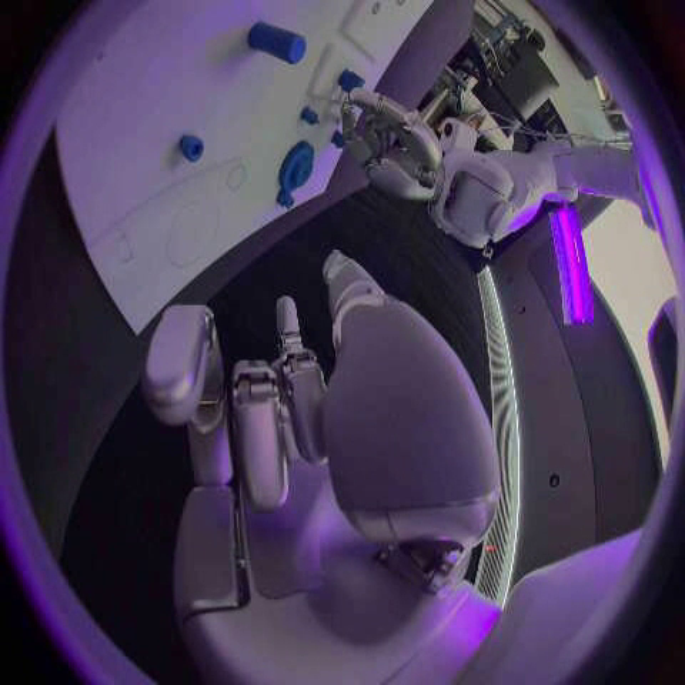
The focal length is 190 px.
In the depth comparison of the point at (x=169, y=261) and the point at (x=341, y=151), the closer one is the point at (x=169, y=261).
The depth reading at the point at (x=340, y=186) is 44.1 centimeters.
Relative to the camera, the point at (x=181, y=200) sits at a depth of 11.0 centimeters.
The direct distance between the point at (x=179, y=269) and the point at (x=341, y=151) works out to 33.4 centimeters.
